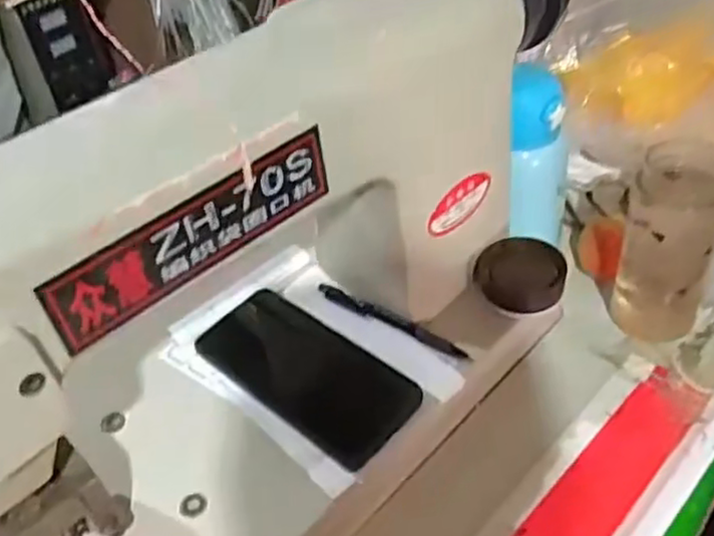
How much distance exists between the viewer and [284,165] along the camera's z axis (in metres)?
0.376

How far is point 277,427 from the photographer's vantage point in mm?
486

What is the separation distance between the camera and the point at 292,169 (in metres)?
0.381

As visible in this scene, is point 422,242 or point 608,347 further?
point 608,347

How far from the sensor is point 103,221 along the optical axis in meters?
0.314

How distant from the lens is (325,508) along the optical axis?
445 millimetres

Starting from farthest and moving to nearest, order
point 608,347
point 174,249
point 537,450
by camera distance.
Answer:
point 608,347 > point 537,450 > point 174,249

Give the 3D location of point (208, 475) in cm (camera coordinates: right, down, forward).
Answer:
(-9.9, 13.7, 47.0)

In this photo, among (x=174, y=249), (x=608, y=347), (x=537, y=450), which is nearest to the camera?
(x=174, y=249)

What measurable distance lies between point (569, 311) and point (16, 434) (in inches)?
18.02

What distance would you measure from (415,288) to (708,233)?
215 mm

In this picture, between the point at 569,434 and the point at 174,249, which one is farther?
the point at 569,434

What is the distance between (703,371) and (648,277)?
3.31 inches

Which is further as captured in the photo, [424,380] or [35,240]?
[424,380]

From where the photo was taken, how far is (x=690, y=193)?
1.678 ft

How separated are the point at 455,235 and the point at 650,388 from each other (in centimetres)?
19.2

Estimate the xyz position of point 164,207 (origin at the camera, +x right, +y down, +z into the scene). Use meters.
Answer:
(-0.090, -0.029, 0.333)

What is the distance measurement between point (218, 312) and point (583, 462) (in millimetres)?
294

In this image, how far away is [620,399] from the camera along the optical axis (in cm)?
54.0

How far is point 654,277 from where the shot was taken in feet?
1.828

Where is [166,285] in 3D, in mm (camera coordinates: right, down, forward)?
(-95, 9, 355)

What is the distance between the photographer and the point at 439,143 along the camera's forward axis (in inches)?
18.63

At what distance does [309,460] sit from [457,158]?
228 millimetres
